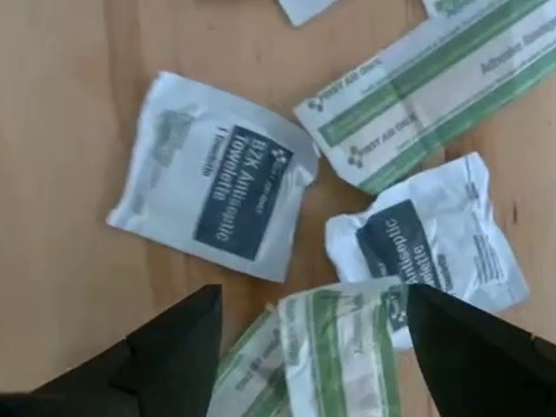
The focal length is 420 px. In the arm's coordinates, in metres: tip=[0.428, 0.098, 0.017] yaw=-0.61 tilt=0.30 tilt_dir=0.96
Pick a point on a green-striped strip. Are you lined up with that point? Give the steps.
Green-striped strip: at (333, 364)
Where the gripper would land: (316, 286)
Gap right in the picture ≈ 0.006 m
Gap up in the picture ≈ -0.025 m
Picture right, in the arm's axes = (cos(yaw), sin(yaw)) = (cos(-0.61), sin(-0.61)) = (0.820, -0.573)
Picture up, in the arm's axes = (-sin(yaw), cos(yaw)) = (0.573, 0.820)
Move = gap right × picture right + gap up × picture up = 0.006 × (0.820, -0.573) + (-0.025) × (0.573, 0.820) = (-0.009, -0.024) m
Goal = tip + move = (0.428, 0.098) + (-0.009, -0.024) = (0.419, 0.074) m
Distance to move = √((-0.009)² + (-0.024)²) = 0.026 m
Lined up (within 0.02 m)? 0.026 ≥ 0.02, so no
